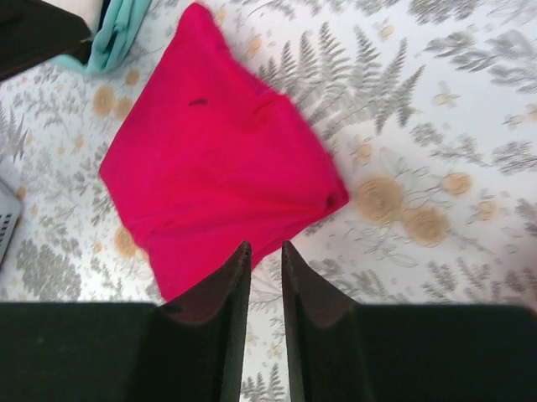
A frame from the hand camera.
### Is the red cloth located at x=215, y=165 left or right of the robot hand?
1: right
2: left
2: left

### Along the approach vector, what's the offset from the TCP to the red cloth located at x=215, y=165?
1: 14.4 centimeters
2: 27.3 centimeters
3: 4.0 centimeters
4: 7.6 centimeters
1: 14.4 centimeters

